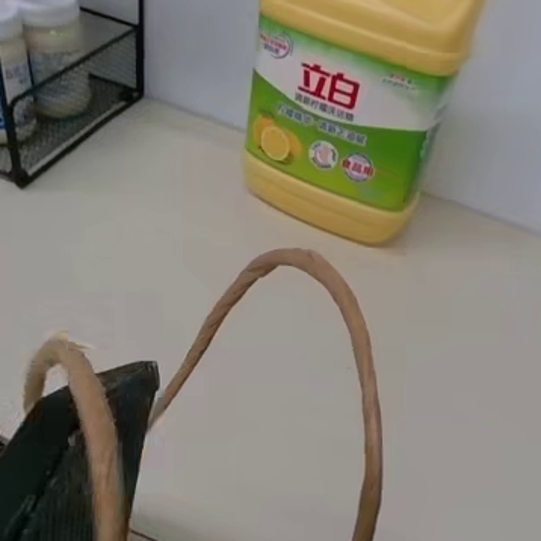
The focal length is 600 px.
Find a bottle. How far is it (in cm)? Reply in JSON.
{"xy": [361, 49], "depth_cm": 39.4}
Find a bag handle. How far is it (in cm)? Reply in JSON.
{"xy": [106, 529], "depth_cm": 7.3}
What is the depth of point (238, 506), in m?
0.310
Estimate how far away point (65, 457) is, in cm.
6.8
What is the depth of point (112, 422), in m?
0.074
